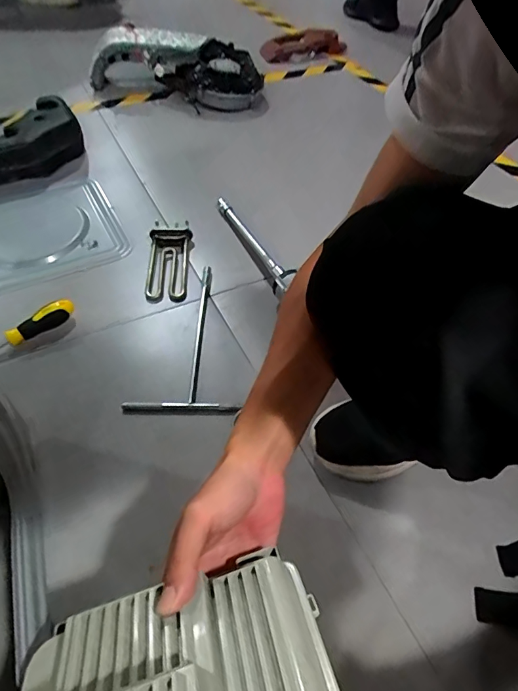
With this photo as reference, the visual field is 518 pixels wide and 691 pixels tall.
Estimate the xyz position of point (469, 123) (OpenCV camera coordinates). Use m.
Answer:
(0.126, -0.133, 0.272)

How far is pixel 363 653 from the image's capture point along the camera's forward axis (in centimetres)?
45.0

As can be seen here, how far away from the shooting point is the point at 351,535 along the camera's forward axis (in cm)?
52.0

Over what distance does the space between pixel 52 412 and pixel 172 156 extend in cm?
67.6

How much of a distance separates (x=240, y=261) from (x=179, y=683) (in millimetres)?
667

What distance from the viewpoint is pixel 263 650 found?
257 mm

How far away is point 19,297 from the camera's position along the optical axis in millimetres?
742

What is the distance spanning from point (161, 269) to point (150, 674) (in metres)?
0.621

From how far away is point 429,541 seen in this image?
0.519 m

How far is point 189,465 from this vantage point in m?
0.570

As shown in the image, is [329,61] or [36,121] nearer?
[36,121]

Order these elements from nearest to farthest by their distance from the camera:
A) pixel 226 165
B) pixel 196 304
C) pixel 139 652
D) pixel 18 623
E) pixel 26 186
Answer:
pixel 139 652, pixel 18 623, pixel 196 304, pixel 26 186, pixel 226 165

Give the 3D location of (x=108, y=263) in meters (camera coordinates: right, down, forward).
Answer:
(-0.264, -0.143, 0.794)

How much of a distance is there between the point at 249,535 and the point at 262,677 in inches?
4.04

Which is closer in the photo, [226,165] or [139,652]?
[139,652]

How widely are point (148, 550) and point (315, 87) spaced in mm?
1272

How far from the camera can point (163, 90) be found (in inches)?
47.70

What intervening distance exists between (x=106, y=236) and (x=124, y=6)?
4.757ft

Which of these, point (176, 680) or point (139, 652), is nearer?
point (176, 680)

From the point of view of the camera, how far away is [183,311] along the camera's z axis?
28.72 inches

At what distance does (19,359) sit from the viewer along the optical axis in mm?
657

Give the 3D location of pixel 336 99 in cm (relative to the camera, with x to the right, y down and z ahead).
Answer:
(22.4, -70.7, 130.4)

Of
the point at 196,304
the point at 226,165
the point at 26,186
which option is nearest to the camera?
the point at 196,304
